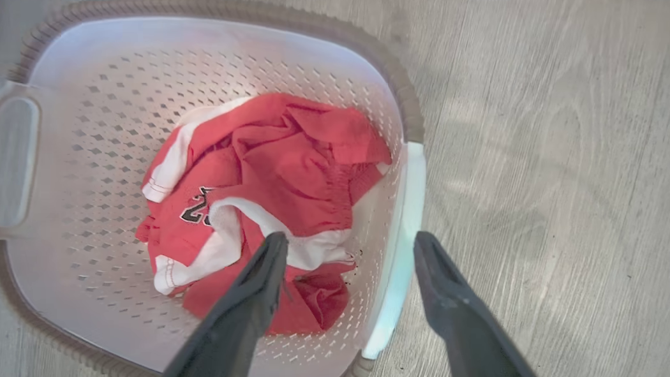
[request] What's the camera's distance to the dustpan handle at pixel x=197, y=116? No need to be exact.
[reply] dustpan handle not found
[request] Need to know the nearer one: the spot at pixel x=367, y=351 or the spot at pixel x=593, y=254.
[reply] the spot at pixel x=367, y=351
